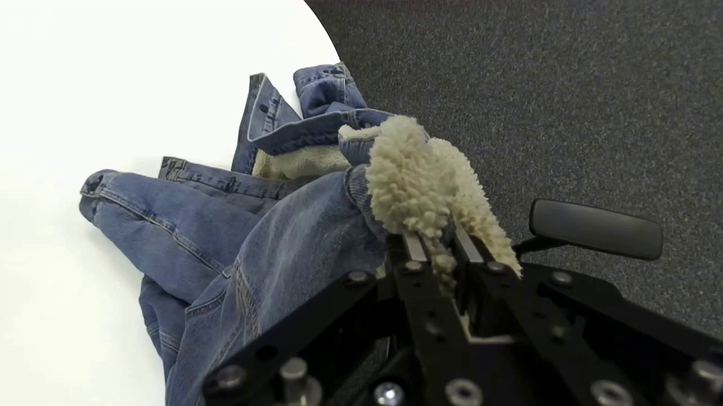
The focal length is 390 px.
Camera-to-pixel [704, 225] range? A rough figure will do. Spell it out.
One hundred forty-four centimetres
Hey, which is nearer the camera, pixel [51, 359] or pixel [497, 44]?
Pixel [51, 359]
So how far away from us is pixel [464, 97] in this picture? A rough figure will do. Spell it out.
One hundred sixty-one centimetres
Depth estimate for pixel [624, 155], please. A rough figure will do. Spell it out.
One hundred fifty-two centimetres
How far is pixel [528, 183] from where the picture was taken? A rough figure will do. Spell it out.
One hundred fifty centimetres
Depth estimate for pixel [439, 57], please. A rough figure will do. Spell it out.
One hundred sixty-seven centimetres
Could you work out the distance between pixel [528, 183] and pixel [464, 97]? A rough figure will do. Spell it out.
Forty-four centimetres
What is the direct line distance between pixel [704, 225] and pixel [624, 155]? A rough figure will do. Spell it out.
Thirty-seven centimetres
